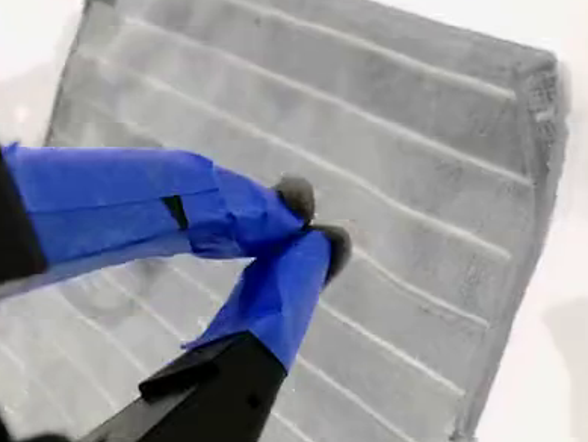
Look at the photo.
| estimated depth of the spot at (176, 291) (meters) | 0.318 |
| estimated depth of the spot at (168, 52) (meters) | 0.336 |
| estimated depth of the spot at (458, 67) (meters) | 0.222 |
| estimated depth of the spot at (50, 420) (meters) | 0.388 |
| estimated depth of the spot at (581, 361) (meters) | 0.193 |
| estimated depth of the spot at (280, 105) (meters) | 0.281 |
